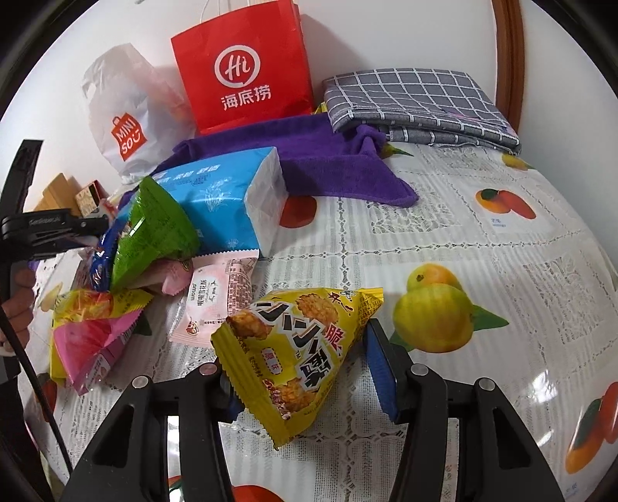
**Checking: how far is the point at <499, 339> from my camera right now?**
10.5 cm

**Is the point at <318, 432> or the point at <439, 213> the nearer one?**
the point at <318, 432>

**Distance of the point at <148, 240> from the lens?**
12.9 cm

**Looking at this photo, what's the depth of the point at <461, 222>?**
17.7 cm

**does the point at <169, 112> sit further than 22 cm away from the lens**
yes

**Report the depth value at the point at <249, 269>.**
16.2 cm

